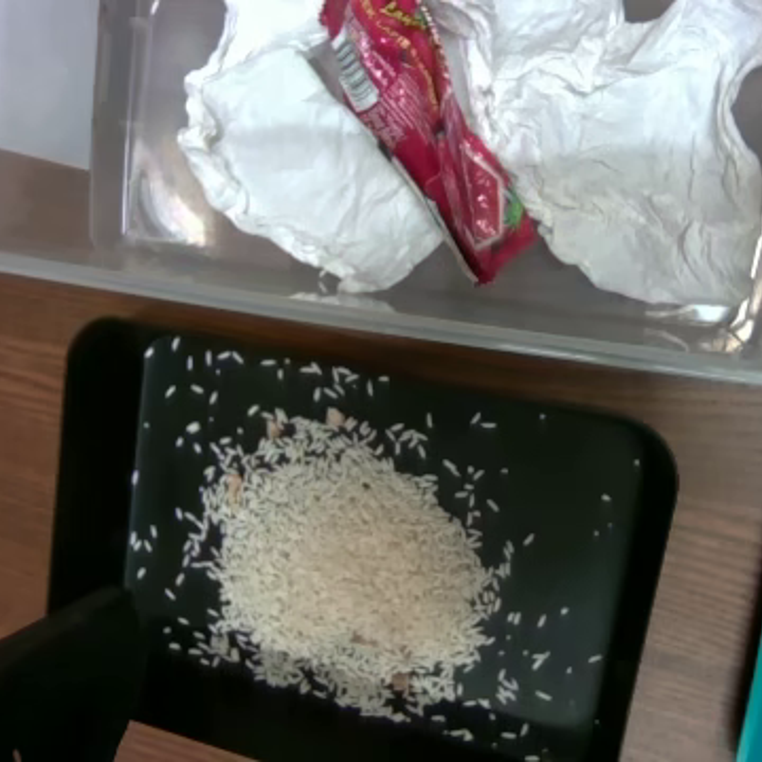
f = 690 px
In order to align with the red wrapper at (386, 49), should the arm translate left or right? Answer: Left
Relative to the hand, does the black tray at (574, 456) fall on the left or right? Answer: Right
From the gripper's perspective, how far above or below its aim is the red wrapper at (386, 49)? Give it in centimeters. No need to be exact. Don't use digits. Answer: Up by seven centimetres
Does the TCP fall short of the black tray at (574, 456) after 12 centimetres along its heading? Answer: Yes
Report the distance the red wrapper at (386, 49) lies ahead of the fingertips along the gripper's heading. Give it in centimeters. No need to be exact. Don't use digits. Answer: Twenty-three centimetres
